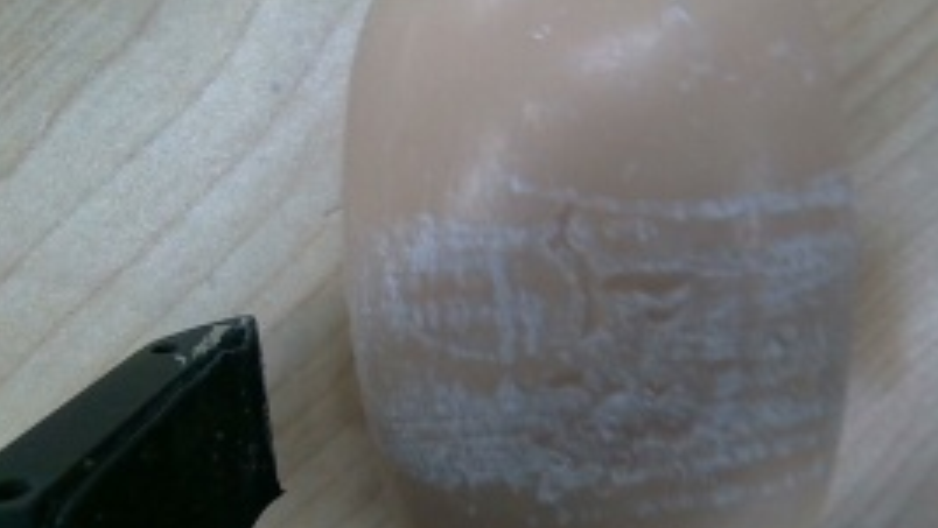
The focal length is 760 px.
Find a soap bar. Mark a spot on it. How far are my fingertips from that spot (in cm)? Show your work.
Where the fingertips would meet: at (631, 346), depth: about 11.2 cm
Soap bar: at (596, 201), depth: about 6.5 cm
Forward = object depth - fingertip depth = 6.5 - 11.2 = -4.7 cm
Right of the fingertips: about -0.7 cm
Down from the fingertips: about -1.3 cm
Distance = sqrt(forward^2 + right^2 + down^2) = sqrt((-4.7)^2 + (-0.7)^2 + (-1.3)^2) = 4.9 cm
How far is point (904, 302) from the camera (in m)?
0.106
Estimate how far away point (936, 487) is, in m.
0.114
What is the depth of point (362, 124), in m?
0.071
